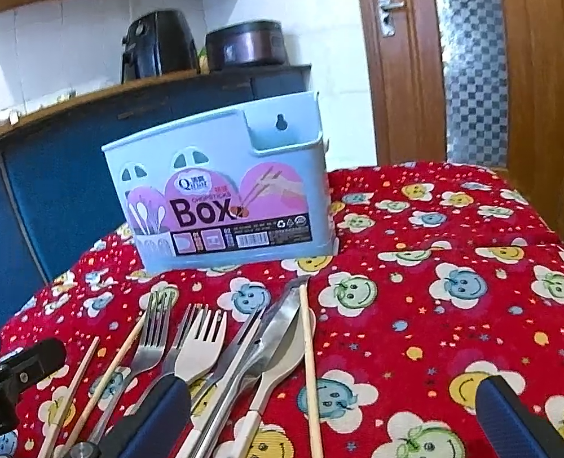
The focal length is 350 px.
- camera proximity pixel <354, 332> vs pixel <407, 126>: pixel <354, 332>
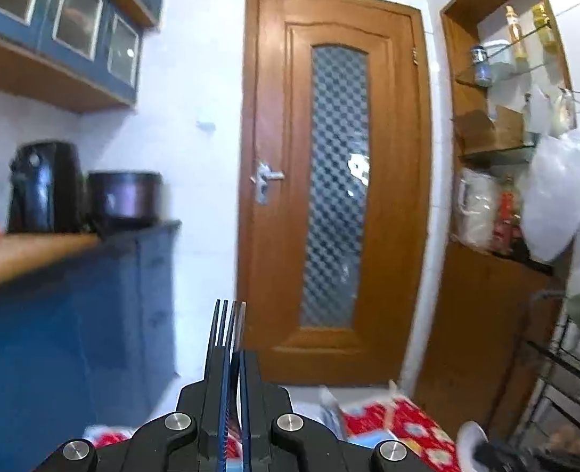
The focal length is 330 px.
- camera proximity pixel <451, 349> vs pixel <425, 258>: pixel <451, 349>
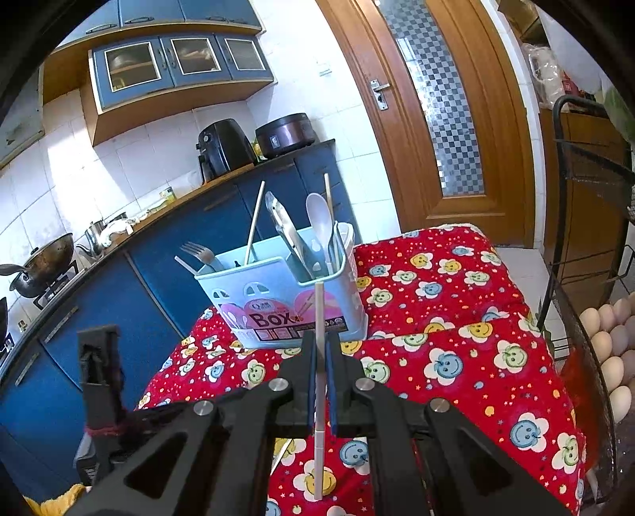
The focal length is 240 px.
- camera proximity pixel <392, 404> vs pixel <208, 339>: pixel <392, 404>
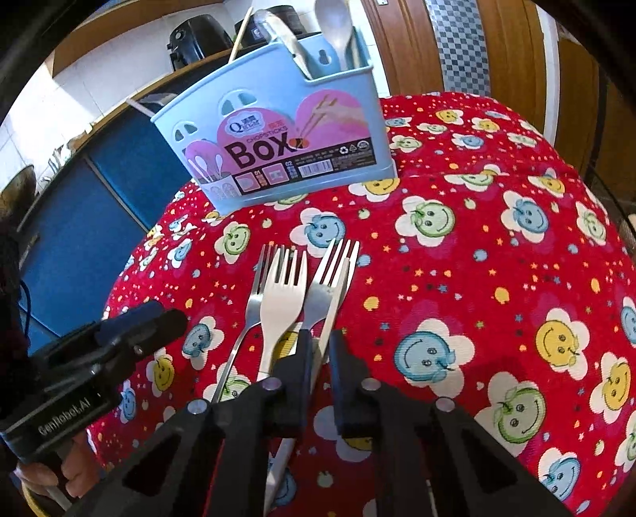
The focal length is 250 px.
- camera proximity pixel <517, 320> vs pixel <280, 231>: pixel <517, 320>
